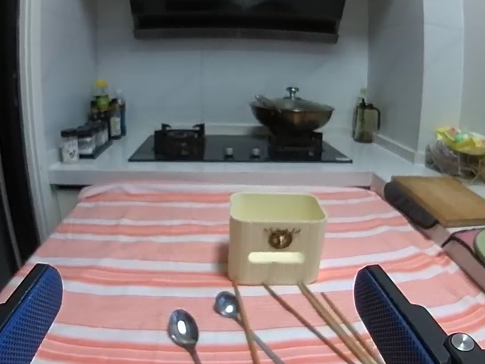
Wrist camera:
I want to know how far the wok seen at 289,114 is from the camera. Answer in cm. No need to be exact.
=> 114cm.
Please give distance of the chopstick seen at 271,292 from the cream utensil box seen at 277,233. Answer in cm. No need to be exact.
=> 10cm.
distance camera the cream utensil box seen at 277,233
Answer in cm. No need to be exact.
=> 53cm.
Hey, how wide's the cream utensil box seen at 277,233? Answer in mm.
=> 154mm.
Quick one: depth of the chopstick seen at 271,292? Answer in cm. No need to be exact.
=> 54cm.
